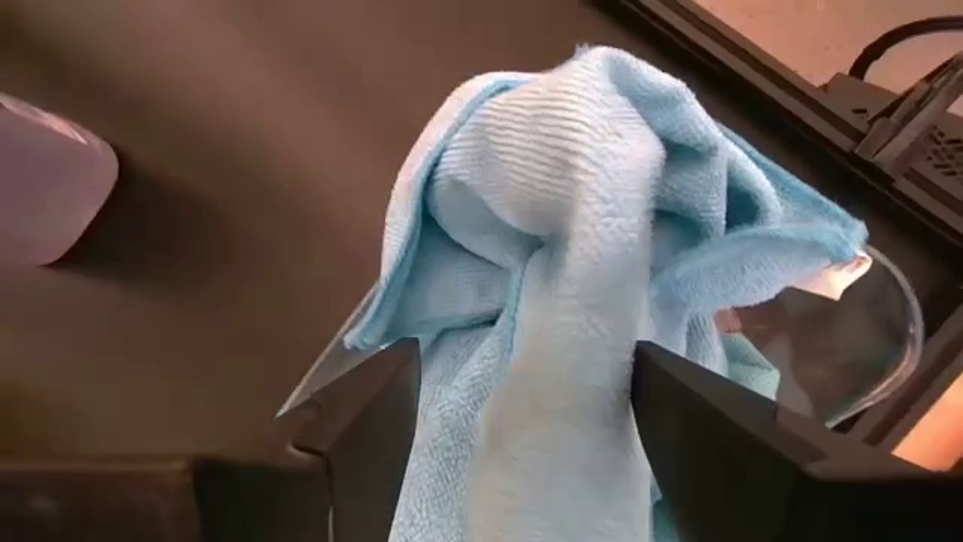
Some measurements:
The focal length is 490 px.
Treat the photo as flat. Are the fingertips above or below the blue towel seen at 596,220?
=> In the photo, the fingertips are below the blue towel seen at 596,220.
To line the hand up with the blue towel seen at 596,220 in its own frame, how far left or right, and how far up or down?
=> Aligning the claw with the blue towel seen at 596,220 in the end effector's frame takes 14 mm to the right and 29 mm up.
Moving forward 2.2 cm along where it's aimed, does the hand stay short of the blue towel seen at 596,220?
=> nope
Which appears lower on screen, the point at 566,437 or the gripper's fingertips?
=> The point at 566,437 is lower in the image.
